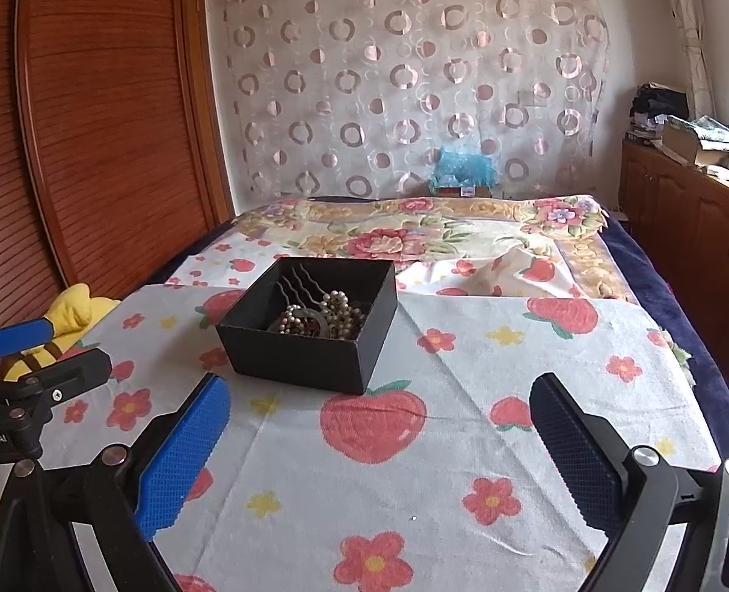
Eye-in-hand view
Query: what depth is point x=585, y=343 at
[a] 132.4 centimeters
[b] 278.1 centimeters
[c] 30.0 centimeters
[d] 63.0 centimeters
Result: [c] 30.0 centimeters
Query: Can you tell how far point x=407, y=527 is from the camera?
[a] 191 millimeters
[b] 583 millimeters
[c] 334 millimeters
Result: [a] 191 millimeters
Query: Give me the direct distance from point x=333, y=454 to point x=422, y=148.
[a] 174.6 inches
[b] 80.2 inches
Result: [b] 80.2 inches
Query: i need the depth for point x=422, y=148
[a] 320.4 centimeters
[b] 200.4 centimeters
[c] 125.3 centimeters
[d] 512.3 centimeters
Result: [b] 200.4 centimeters
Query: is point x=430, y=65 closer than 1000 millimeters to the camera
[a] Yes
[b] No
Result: [b] No
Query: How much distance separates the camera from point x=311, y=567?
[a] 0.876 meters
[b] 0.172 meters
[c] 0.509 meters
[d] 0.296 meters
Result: [b] 0.172 meters
